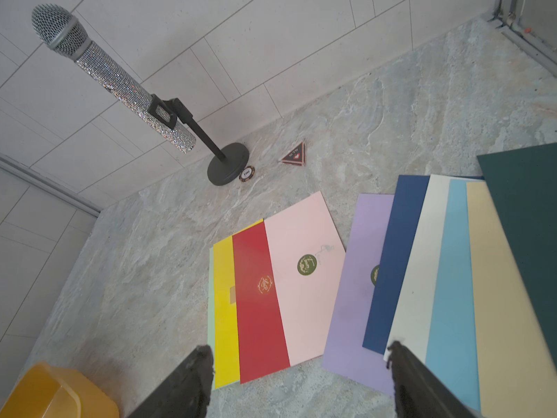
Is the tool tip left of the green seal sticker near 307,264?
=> yep
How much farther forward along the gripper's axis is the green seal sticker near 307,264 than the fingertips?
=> 213 millimeters
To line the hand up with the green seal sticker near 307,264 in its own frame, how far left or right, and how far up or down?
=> right: 10 millimeters, down: 116 millimeters
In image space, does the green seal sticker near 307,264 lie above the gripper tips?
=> yep
